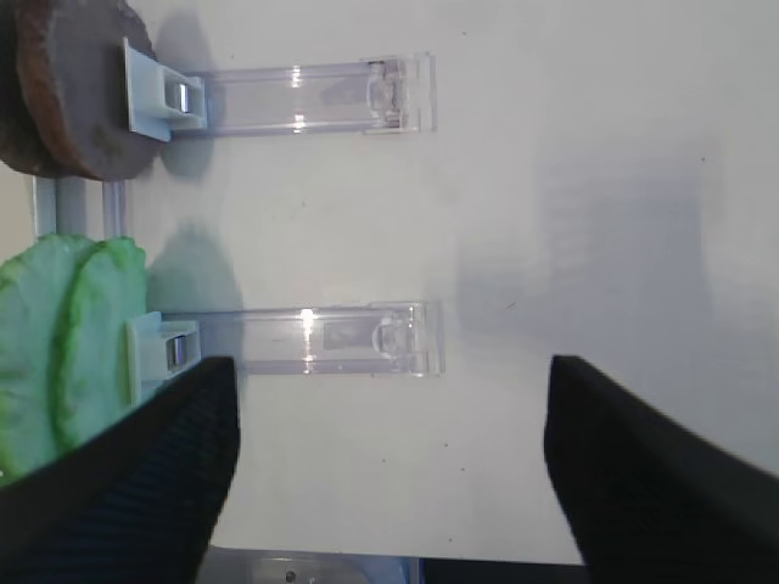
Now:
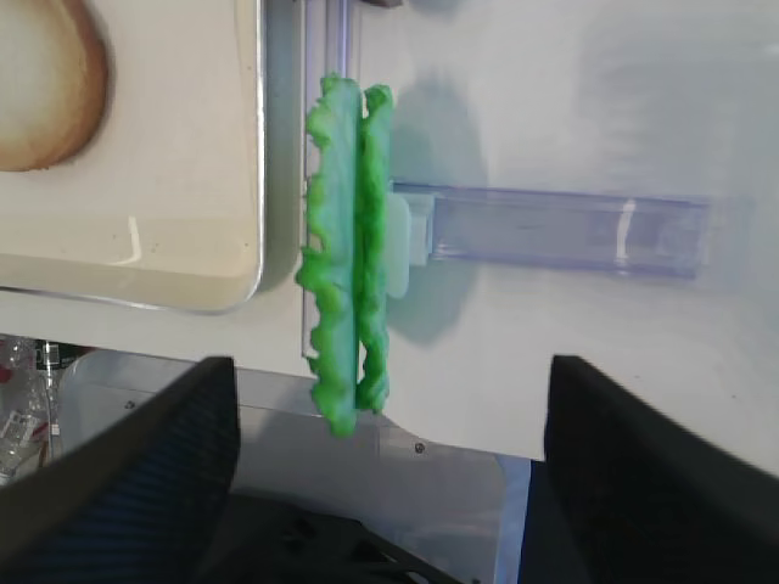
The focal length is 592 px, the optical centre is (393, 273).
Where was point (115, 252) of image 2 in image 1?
out of view
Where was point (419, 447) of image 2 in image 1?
[292, 577]
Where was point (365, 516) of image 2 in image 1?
out of view
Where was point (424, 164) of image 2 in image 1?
[190, 296]
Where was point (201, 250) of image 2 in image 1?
hidden
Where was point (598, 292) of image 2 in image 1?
[342, 391]
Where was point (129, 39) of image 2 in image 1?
out of view
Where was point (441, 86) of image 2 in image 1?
[198, 234]
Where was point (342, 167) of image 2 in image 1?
[30, 302]
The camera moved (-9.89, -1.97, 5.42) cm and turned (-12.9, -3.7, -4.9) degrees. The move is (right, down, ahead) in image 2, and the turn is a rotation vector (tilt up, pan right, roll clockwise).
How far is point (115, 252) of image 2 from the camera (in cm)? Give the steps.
Match in image 1: out of view, so can't triangulate
Estimated depth: about 30.1 cm
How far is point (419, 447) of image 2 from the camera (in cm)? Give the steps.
Match in image 1: (292, 577)
Lens distortion: small
With the camera's turn undone = (292, 577) rotated by (12.9, 3.7, 4.9) degrees = (320, 415)
Shift in x = 320 - 419 = -99 px
Pixels from centre = 320 - 393 = -73 px
Depth = (focal length * move right - pixels from centre * move ahead) / shift = (592 * (-9.89) - (-73) * 5.42) / (-99) = (-5854.88 - (-395.66)) / (-99) = -5459.22 / (-99) = 55.1 cm
